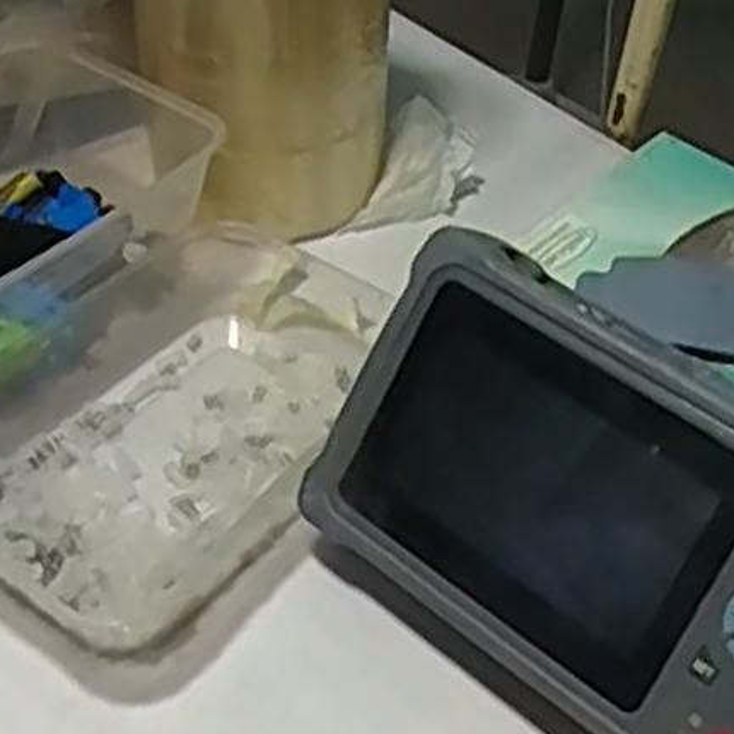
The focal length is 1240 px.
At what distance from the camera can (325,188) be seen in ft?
1.76

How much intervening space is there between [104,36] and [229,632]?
26.6cm

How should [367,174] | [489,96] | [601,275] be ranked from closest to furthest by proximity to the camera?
1. [601,275]
2. [367,174]
3. [489,96]

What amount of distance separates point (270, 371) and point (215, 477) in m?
0.06

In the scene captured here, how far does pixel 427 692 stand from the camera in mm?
392

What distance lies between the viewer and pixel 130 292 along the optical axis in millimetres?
503

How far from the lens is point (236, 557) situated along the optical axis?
1.363 feet

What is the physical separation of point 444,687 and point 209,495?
106 mm

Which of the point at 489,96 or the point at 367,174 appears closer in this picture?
the point at 367,174

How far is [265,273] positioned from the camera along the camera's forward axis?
1.706 ft

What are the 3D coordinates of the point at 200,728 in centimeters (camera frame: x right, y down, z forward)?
(-4.9, 10.7, 37.5)

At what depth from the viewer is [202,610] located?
0.41 meters

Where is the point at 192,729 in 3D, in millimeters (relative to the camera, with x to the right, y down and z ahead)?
(-52, 107, 375)

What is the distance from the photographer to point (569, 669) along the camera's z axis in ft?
1.19

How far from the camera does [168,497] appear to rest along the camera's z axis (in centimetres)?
43.9

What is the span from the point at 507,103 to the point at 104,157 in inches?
8.31

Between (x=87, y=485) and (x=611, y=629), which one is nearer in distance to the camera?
(x=611, y=629)

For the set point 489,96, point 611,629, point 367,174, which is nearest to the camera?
point 611,629

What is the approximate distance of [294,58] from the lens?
48.8 centimetres

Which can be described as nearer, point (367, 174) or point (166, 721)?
point (166, 721)

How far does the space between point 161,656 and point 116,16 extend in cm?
26.7

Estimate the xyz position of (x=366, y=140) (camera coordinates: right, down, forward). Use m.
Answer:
(0.000, -0.099, 0.537)

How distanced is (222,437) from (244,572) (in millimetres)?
56
